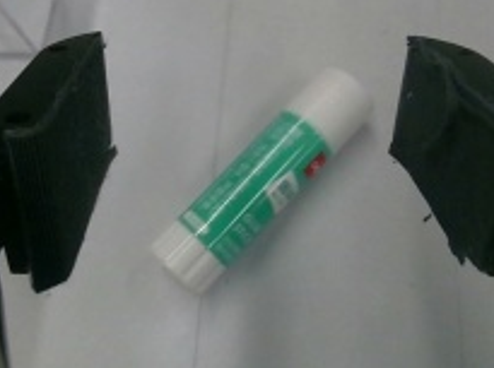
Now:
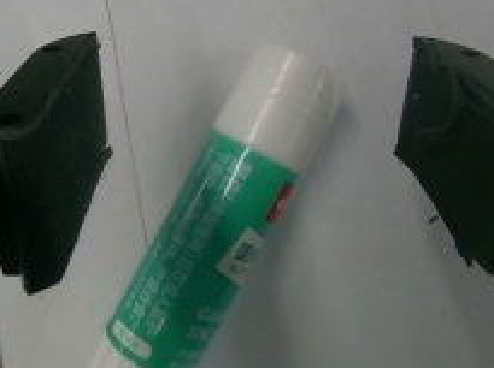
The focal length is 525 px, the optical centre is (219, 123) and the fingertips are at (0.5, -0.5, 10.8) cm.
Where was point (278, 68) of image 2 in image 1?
[328, 83]
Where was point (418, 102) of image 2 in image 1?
[412, 100]
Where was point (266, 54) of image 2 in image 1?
[323, 74]
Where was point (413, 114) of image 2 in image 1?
[407, 112]
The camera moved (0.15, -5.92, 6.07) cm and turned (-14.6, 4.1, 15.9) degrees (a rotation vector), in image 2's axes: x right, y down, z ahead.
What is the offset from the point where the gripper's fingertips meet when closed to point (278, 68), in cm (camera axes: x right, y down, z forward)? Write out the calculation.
In image 1: (328, 83)
Lens distortion: small
Corrected for the turn = (328, 83) rotated by (14.6, -4.1, -15.9) degrees = (260, -80)
Shift in y = -80 - 68 = -148 px
Pixels from centre = -80 - 123 = -203 px
Depth = (focal length * move down - pixels from centre * move ahead) / shift = (525 * (-5.92) - (-203) * 6.07) / (-148) = (-3108 - (-1232.21)) / (-148) = -1875.79 / (-148) = 12.7 cm
Right of the camera = (x - centre x) * depth / focal length = (278 - 219) * 12.7 / 525 = 1.4 cm
Down from the camera = (y - centre y) * depth / focal length = (68 - 123) * 12.7 / 525 = -1.3 cm
From the fingertips = (right, down, depth) - fingertips = (1.4, -1.3, 12.7) - (0.5, -0.5, 10.8) = (0.9, -0.8, 1.9) cm
Between the fingers? no
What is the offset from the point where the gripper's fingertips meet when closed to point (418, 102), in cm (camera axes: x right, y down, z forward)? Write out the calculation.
In image 1: (412, 100)
Lens distortion: small
Corrected for the turn = (412, 100) rotated by (14.6, -4.1, -15.9) degrees = (347, -85)
Shift in y = -85 - 102 = -187 px
Pixels from centre = -85 - 123 = -208 px
Depth = (focal length * move down - pixels from centre * move ahead) / shift = (525 * (-5.92) - (-208) * 6.07) / (-187) = (-3108 - (-1262.56)) / (-187) = -1845.44 / (-187) = 9.9 cm
Right of the camera = (x - centre x) * depth / focal length = (418 - 219) * 9.9 / 525 = 3.8 cm
Down from the camera = (y - centre y) * depth / focal length = (102 - 123) * 9.9 / 525 = -0.4 cm
From the fingertips = (right, down, depth) - fingertips = (3.8, -0.4, 9.9) - (0.5, -0.5, 10.8) = (3.3, 0.1, -0.9) cm
Between the fingers? maybe
